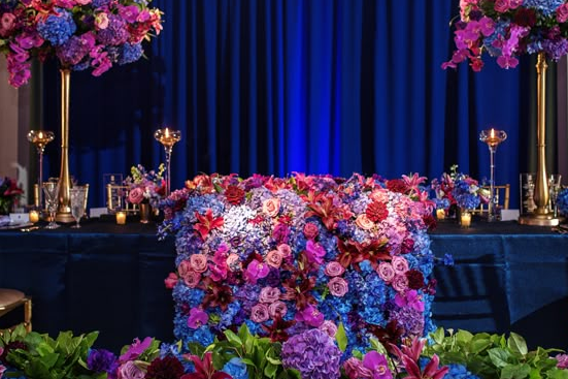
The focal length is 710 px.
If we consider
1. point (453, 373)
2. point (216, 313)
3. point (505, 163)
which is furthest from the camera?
point (505, 163)

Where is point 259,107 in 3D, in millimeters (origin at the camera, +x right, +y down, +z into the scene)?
(-199, -655, 5720)

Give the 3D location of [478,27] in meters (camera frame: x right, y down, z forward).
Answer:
(0.87, -0.72, 3.14)

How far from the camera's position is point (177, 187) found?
5.65m

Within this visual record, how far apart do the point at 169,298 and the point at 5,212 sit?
1.06 metres

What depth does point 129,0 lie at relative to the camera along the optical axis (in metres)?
3.29

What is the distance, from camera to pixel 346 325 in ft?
7.20

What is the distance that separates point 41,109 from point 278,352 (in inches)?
203

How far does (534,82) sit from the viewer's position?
556 centimetres

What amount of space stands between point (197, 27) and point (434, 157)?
2143mm

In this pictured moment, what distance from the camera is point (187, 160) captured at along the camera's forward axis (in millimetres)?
5702

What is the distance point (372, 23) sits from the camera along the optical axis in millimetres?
5654

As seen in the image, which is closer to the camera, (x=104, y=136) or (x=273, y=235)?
(x=273, y=235)

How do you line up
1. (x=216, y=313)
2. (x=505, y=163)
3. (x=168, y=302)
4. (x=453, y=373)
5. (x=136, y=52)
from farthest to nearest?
(x=505, y=163) > (x=136, y=52) > (x=168, y=302) > (x=216, y=313) > (x=453, y=373)

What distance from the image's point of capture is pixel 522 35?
3.06 m

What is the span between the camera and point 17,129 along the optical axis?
539 centimetres

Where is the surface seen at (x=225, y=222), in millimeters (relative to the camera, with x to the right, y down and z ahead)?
(-186, 104, 2258)

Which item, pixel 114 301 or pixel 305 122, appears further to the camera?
pixel 305 122

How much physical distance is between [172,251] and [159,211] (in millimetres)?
608

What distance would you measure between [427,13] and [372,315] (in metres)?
3.94

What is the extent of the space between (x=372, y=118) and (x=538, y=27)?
261 centimetres

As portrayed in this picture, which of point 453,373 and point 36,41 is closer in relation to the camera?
point 453,373

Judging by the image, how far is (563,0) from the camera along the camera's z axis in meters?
2.95
